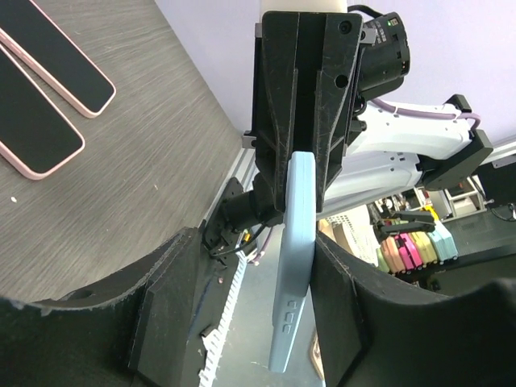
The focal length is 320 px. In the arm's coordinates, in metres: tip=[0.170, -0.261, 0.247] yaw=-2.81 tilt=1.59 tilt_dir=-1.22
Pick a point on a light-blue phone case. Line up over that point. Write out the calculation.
Light-blue phone case: at (297, 218)
Going straight down, the gripper lands at: (251, 233)
Gap right in the picture ≈ -0.010 m (as if seen from straight overhead; perspective puts the point's pixel right of the landing spot)
Gap up in the picture ≈ -0.009 m (as if seen from straight overhead; perspective puts the point's pixel above the landing spot)
Picture right, in the arm's axes = (cos(yaw), sin(yaw)) = (cos(-2.81), sin(-2.81)) = (-0.946, -0.326)
Picture up, in the arm's axes = (-sin(yaw), cos(yaw)) = (0.326, -0.946)
Move = gap right * picture right + gap up * picture up = -0.010 * (-0.946, -0.326) + (-0.009) * (0.326, -0.946) = (0.007, 0.012) m
Target = tip + move = (0.170, -0.261) + (0.007, 0.012) = (0.177, -0.249) m
Length of the move = sqrt(0.007^2 + 0.012^2) = 0.014 m
Lined up before moving (within 0.02 m)? 0.014 < 0.02, so yes
